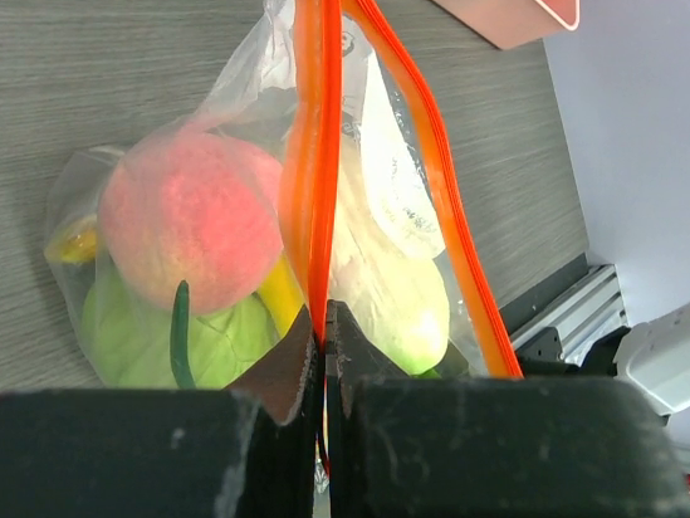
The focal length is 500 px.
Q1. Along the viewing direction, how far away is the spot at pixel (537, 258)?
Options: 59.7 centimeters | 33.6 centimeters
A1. 59.7 centimeters

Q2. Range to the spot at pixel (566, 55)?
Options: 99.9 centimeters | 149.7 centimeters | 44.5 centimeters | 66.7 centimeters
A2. 66.7 centimeters

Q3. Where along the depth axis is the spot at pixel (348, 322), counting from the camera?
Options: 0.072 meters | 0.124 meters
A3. 0.124 meters

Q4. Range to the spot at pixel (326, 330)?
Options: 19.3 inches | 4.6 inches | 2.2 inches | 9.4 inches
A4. 4.6 inches

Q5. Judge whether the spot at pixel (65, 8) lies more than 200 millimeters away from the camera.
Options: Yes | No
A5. Yes

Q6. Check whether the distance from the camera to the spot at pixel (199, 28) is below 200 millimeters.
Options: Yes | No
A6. No

